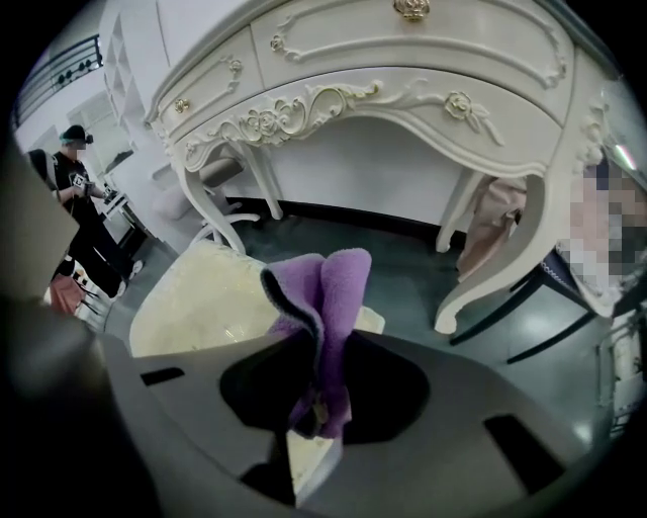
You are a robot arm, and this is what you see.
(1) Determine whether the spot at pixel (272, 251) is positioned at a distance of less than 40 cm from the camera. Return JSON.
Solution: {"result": false}
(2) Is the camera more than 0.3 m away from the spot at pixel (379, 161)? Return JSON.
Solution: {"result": true}
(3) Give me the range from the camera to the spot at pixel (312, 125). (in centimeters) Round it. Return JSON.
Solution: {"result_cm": 17}
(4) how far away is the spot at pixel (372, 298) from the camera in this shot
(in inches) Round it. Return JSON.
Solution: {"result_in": 22}
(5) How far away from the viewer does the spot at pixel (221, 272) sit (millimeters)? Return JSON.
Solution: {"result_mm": 174}
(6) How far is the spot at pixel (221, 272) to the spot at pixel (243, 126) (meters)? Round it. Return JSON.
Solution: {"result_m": 0.24}
